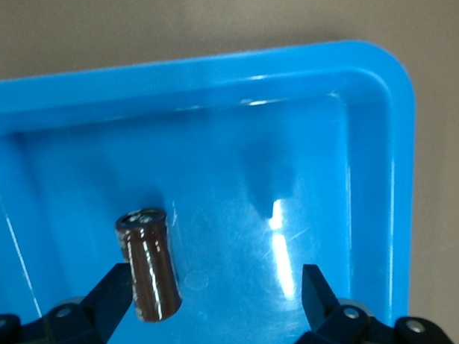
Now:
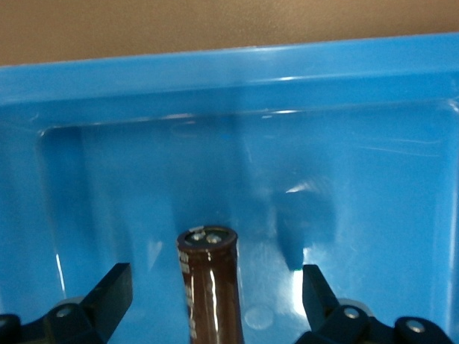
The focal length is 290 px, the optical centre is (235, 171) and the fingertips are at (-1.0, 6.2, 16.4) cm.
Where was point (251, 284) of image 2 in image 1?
[187, 253]
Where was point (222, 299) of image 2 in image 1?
[156, 266]
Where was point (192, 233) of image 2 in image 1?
[129, 216]
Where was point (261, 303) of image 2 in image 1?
[197, 268]
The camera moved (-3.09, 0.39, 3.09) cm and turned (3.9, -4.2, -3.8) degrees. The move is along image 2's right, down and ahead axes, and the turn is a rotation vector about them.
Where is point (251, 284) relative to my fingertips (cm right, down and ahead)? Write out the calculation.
In image 1: (187, 253)
Lens distortion: small
Corrected for the turn = (187, 253) rotated by (-3.9, 4.2, 3.8) degrees = (202, 271)
Parallax in x = 202 − 251 = -49 px
Pixels from centre = 202 − 235 = -33 px
Depth = (focal length × move right − pixels from centre × move ahead) / parallax = (290 × (-3.09) − (-33) × 3.09) / (-49) = (-896.1 − (-101.97)) / (-49) = -794.13 / (-49) = 16.2 cm
Right of the camera = (x − centre x) × depth / focal length = (251 − 235) × 16.2 / 290 = 0.9 cm
Down from the camera = (y − centre y) × depth / focal length = (284 − 171) × 16.2 / 290 = 6.3 cm
From the fingertips = (right, down, depth) − fingertips = (0.9, 6.3, 16.2) − (-1.0, 6.2, 16.4) = (1.9, 0.1, -0.2) cm
Between the fingers? yes
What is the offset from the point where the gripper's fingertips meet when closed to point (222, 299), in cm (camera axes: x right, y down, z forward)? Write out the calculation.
In image 1: (156, 266)
Lens distortion: small
Corrected for the turn = (156, 266) rotated by (-3.9, 4.2, 3.8) degrees = (170, 282)
Parallax in x = 170 − 222 = -52 px
Pixels from centre = 170 − 235 = -65 px
Depth = (focal length × move right − pixels from centre × move ahead) / parallax = (290 × (-3.09) − (-65) × 3.09) / (-52) = (-896.1 − (-200.85)) / (-52) = -695.25 / (-52) = 13.4 cm
Right of the camera = (x − centre x) × depth / focal length = (222 − 235) × 13.4 / 290 = -0.6 cm
Down from the camera = (y − centre y) × depth / focal length = (299 − 171) × 13.4 / 290 = 5.9 cm
From the fingertips = (right, down, depth) − fingertips = (-0.6, 5.9, 13.4) − (-1.0, 6.2, 16.4) = (0.4, -0.3, -3.0) cm
Between the fingers? maybe
